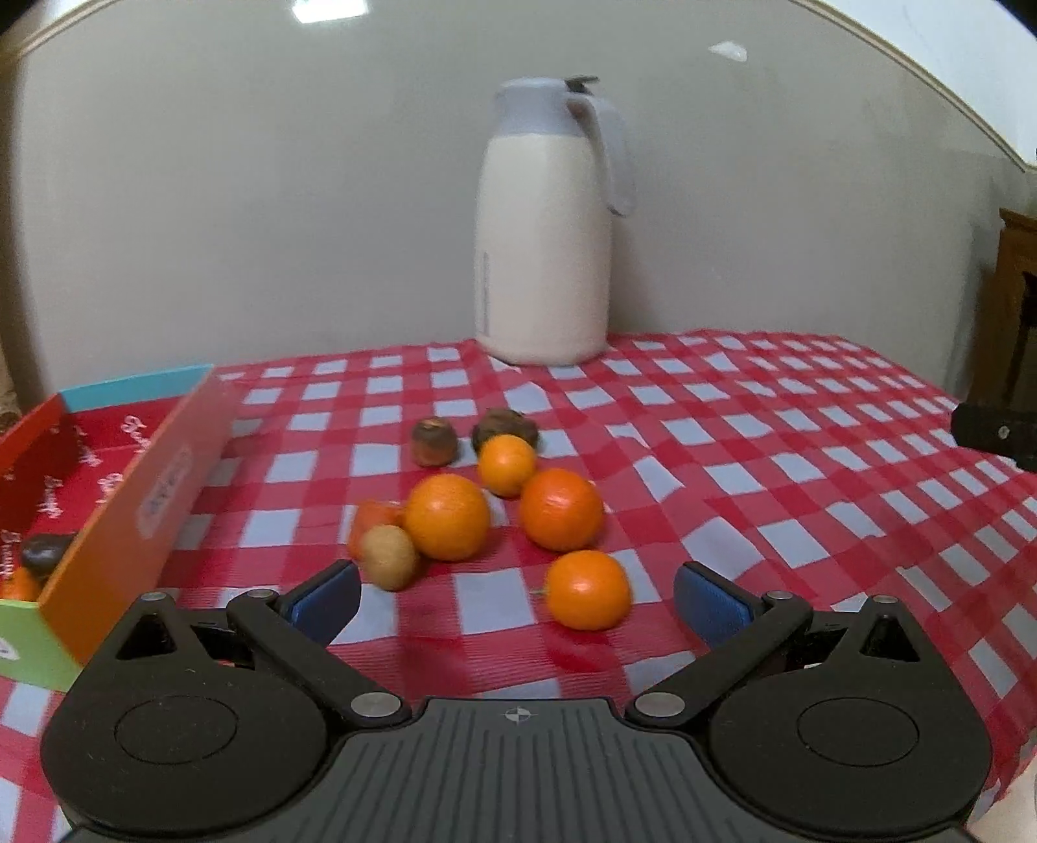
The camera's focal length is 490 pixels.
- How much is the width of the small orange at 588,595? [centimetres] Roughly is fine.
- Maybe 3cm.
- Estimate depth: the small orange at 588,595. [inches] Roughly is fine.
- Estimated at 7in.
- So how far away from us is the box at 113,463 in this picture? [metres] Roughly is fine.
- Its depth is about 0.27m.
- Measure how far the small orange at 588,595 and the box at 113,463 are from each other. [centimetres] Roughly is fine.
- Roughly 35cm.
